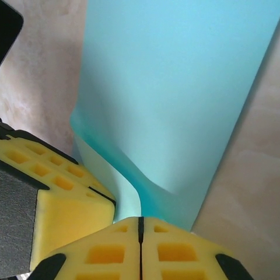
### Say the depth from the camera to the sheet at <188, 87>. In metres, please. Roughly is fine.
0.09 m

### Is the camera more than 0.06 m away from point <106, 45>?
Yes

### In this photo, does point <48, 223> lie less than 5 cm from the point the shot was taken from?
No

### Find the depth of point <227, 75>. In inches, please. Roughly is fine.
3 in

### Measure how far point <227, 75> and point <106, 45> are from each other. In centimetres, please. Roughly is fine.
6 cm

